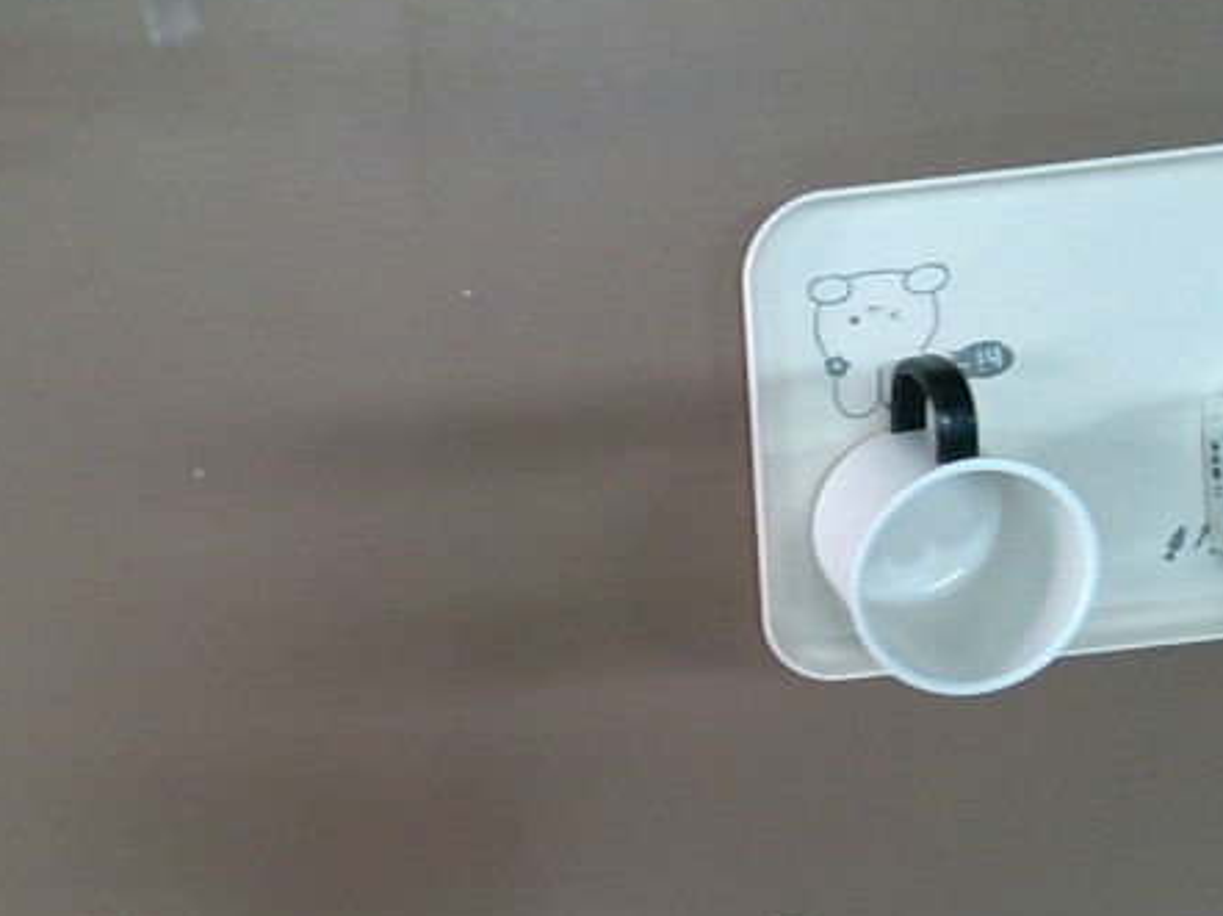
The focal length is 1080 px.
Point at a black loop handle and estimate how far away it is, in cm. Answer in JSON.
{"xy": [931, 383], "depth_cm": 40.2}
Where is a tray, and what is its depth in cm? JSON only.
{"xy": [1102, 297], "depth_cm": 45.4}
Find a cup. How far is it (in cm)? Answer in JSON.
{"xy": [961, 554], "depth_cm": 49.0}
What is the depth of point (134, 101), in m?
0.432
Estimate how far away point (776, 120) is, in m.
0.434
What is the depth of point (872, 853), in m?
0.536
